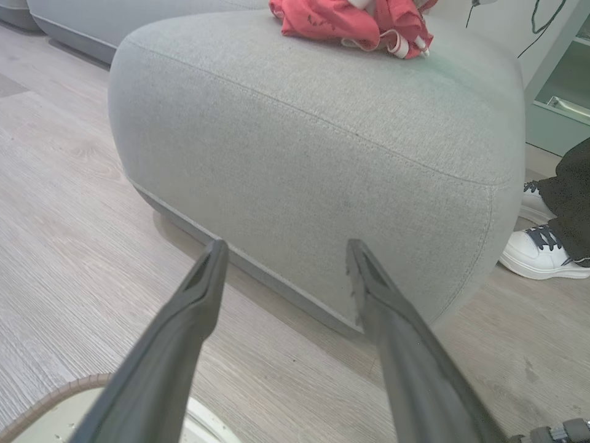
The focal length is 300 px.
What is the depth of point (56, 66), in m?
1.06
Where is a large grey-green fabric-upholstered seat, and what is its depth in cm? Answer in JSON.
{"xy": [304, 154], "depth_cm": 30.0}
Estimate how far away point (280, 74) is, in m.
0.32
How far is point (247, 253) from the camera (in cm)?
42.3
